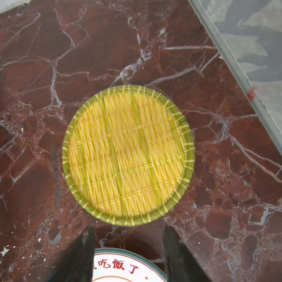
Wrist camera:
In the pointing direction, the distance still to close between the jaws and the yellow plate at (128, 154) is 14 cm.
